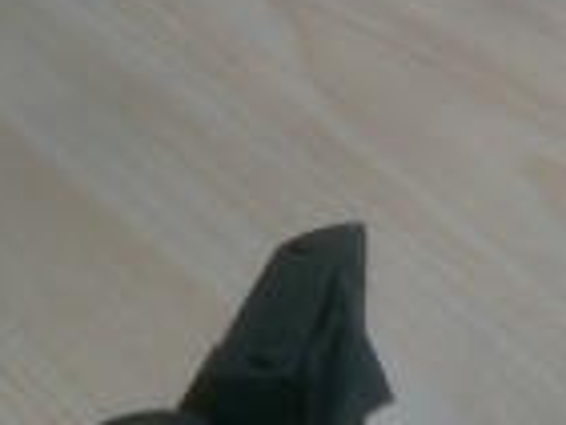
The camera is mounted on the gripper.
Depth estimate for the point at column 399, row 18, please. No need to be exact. About 21 centimeters
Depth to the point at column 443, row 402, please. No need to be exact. About 14 centimeters
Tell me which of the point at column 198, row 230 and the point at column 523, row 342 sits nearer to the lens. The point at column 523, row 342
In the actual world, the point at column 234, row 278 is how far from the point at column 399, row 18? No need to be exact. About 8 centimeters
